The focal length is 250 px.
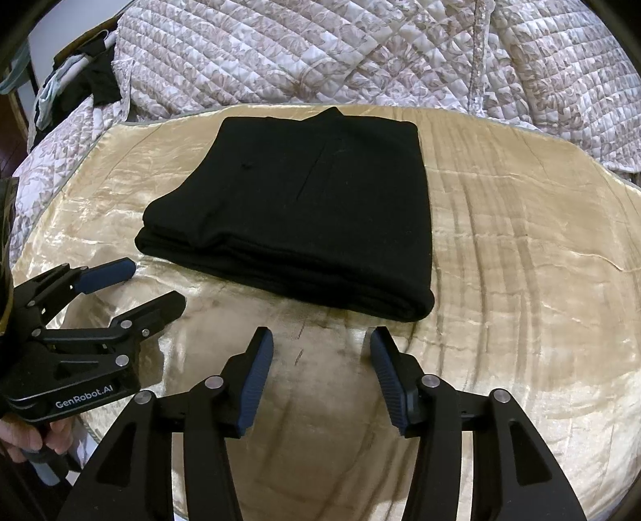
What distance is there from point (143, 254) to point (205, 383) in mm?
161

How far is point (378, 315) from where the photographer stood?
0.123 m

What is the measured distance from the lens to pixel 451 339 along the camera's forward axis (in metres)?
0.113

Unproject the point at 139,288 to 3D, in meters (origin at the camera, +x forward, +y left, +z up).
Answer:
(0.153, 0.138, -0.020)

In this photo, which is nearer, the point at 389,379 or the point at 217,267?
the point at 389,379

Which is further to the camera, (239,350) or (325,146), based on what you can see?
(325,146)

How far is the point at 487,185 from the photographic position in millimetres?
180

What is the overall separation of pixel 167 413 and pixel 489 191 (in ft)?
0.833

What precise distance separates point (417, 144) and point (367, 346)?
170mm

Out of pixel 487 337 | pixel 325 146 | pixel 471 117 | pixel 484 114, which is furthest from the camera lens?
pixel 484 114

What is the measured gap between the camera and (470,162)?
0.667ft

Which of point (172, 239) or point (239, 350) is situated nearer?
point (239, 350)

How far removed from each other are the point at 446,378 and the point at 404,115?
30.9 cm

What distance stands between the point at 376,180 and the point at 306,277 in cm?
8.4

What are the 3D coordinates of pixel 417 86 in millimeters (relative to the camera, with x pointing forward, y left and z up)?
(327, -164, 296)

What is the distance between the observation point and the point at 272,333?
11.6 cm

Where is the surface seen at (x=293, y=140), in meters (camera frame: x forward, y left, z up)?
(0.206, 0.024, 0.107)

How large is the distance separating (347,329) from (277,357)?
1.51 inches

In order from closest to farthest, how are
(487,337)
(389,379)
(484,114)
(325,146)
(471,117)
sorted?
(389,379), (487,337), (325,146), (471,117), (484,114)

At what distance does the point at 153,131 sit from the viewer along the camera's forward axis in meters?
0.384

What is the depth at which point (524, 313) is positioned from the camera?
0.108 meters

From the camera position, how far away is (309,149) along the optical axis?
0.641 feet

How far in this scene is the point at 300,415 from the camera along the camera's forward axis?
9.9 cm
